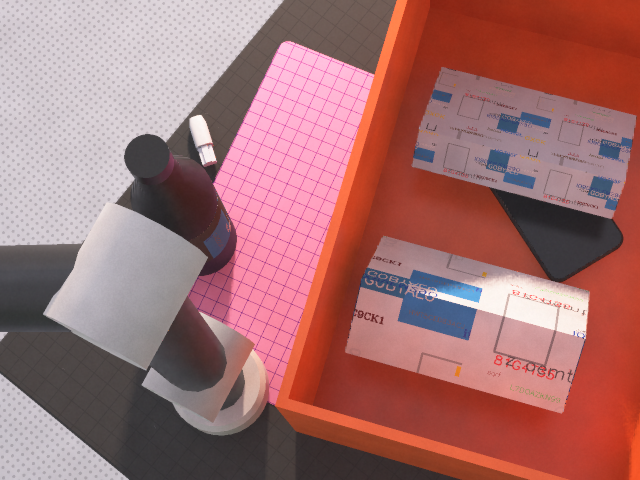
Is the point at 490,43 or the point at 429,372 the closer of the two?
the point at 429,372

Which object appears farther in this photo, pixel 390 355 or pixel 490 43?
pixel 490 43

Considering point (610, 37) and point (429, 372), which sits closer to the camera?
point (429, 372)

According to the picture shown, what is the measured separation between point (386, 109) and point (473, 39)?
0.15 metres

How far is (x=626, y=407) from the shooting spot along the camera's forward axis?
103.7 centimetres

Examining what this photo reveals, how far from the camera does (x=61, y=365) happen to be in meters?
1.08

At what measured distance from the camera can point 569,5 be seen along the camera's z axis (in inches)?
41.22

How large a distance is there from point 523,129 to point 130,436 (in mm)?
392

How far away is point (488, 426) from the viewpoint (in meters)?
1.04

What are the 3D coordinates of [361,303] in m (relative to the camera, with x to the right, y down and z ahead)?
(0.030, 0.046, 0.974)

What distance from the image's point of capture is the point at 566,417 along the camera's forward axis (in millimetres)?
1038

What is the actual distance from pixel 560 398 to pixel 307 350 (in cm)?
19.2

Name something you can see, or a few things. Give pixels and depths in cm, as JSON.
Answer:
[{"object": "box", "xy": [470, 323], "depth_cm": 96.0}, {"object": "bottle", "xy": [180, 199], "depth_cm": 92.4}]

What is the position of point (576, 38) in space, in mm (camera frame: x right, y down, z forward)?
(212, -167, 1103)

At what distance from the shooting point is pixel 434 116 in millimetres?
1034

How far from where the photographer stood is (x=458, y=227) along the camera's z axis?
1.08m

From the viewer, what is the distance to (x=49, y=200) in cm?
207.1

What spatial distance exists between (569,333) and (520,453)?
13.3 centimetres
